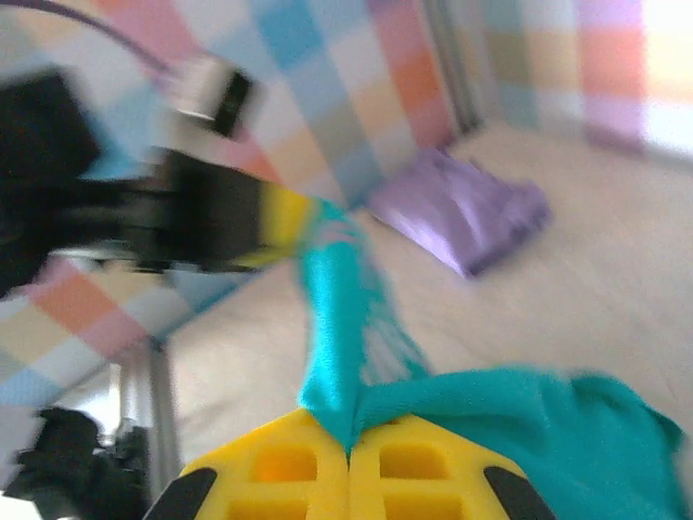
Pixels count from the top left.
1. What's the z-distance of the spot at pixel [259, 220] from the camera (centimeters)? Roughly is fine. Answer in a sentence.
The distance between the lens and the spot at pixel [259, 220] is 23cm.
2. What is the distance between the spot at pixel [322, 98] and the spot at pixel [28, 485], measured point to point (centimeters)? Roughly is fine. Reply in plain English.
Straight-line distance, the spot at pixel [322, 98] to the spot at pixel [28, 485]: 63cm.
3. Is the spot at pixel [28, 485] or is the spot at pixel [182, 369] the farther one from the camera? Answer in a sentence.
In terms of distance to the camera, between the spot at pixel [28, 485] and the spot at pixel [182, 369] the larger belongs to the spot at pixel [182, 369].
4. Give me the depth of the spot at pixel [291, 147]. Measure in centimeters. Roughly is fine. Answer in a sentence.
Relative to the camera, the spot at pixel [291, 147] sits at a depth of 72cm.
